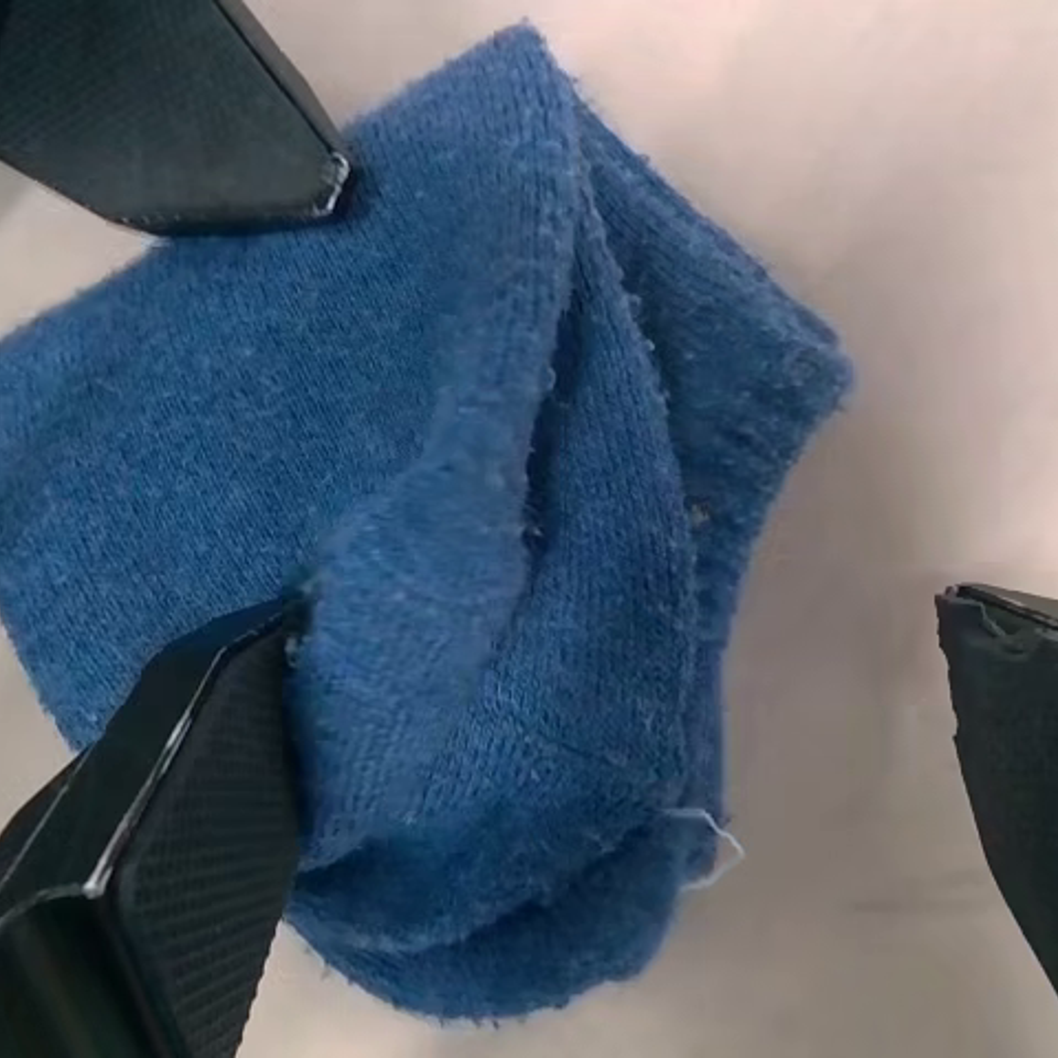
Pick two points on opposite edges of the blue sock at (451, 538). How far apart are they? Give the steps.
Physical size ≈ 10.3 cm
Edge pixels: (158, 243), (727, 816)
Apparent size = √((727 - 158)² + (816 - 243)²) = 808 px
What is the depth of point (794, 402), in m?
0.09
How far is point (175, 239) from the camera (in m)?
0.12
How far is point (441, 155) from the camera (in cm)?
9.8
